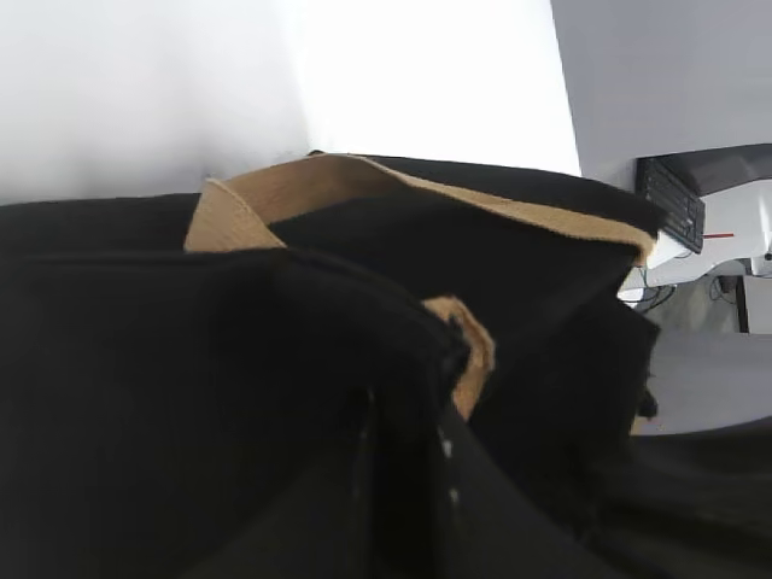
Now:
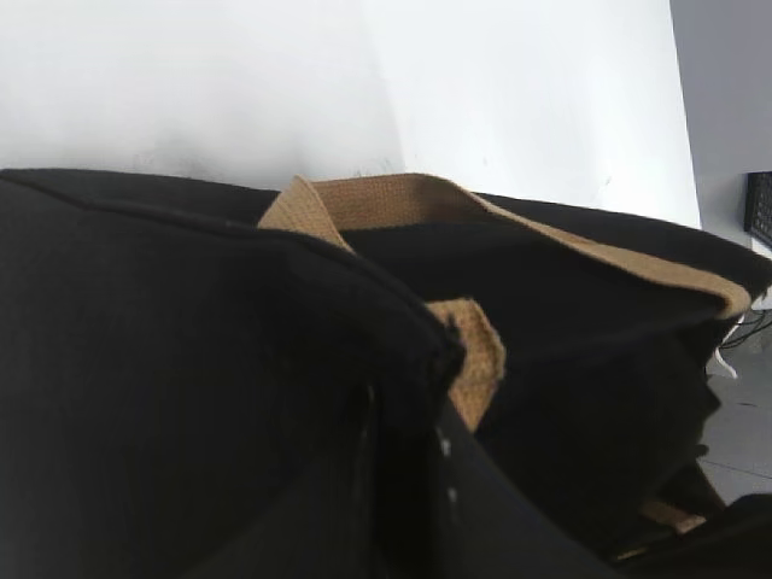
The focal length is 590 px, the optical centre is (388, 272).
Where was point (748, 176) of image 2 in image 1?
[637, 161]
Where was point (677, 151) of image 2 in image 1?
[559, 139]
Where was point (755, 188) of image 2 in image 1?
[644, 172]
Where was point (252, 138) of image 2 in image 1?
[63, 136]
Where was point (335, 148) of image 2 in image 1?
[174, 146]
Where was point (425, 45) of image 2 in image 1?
[277, 30]
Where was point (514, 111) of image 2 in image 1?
[385, 102]
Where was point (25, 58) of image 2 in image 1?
out of view
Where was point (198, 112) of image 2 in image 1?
out of view
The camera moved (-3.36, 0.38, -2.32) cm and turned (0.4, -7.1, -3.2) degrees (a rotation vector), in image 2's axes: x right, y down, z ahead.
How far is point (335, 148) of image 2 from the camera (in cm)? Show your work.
Same point in image 1: (174, 146)
Lens distortion: small
Corrected for the turn = (174, 146) rotated by (-0.4, 7.1, 3.2) degrees = (261, 145)
Shift in x = 261 - 335 = -74 px
Pixels from centre = 261 - 388 = -127 px
Depth = (focal length * move right - pixels from centre * move ahead) / shift = (590 * (-3.36) - (-127) * (-2.32)) / (-74) = (-1982.4 - 294.64) / (-74) = -2277.04 / (-74) = 30.8 cm
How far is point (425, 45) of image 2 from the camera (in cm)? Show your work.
Same point in image 1: (277, 30)
Lens distortion: small
Corrected for the turn = (277, 30) rotated by (-0.4, 7.1, 3.2) degrees = (365, 34)
Shift in x = 365 - 425 = -60 px
Pixels from centre = 365 - 388 = -23 px
Depth = (focal length * move right - pixels from centre * move ahead) / shift = (590 * (-3.36) - (-23) * (-2.32)) / (-60) = (-1982.4 - 53.36) / (-60) = -2035.76 / (-60) = 33.9 cm
